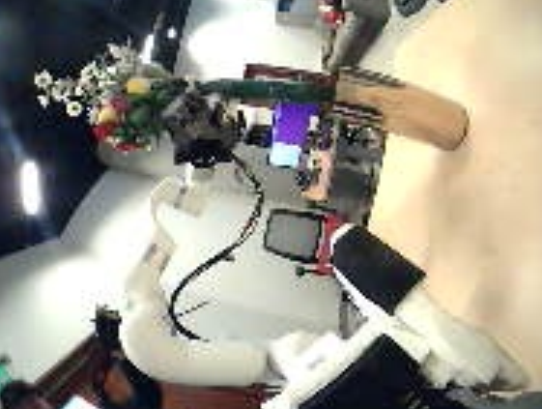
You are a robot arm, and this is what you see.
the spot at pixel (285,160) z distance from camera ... 7.5 ft
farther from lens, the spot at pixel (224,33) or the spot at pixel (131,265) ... the spot at pixel (224,33)
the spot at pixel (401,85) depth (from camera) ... 1.1 ft
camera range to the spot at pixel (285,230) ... 6.8 ft
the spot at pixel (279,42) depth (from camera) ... 12.3 ft
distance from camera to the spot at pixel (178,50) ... 12.3 ft
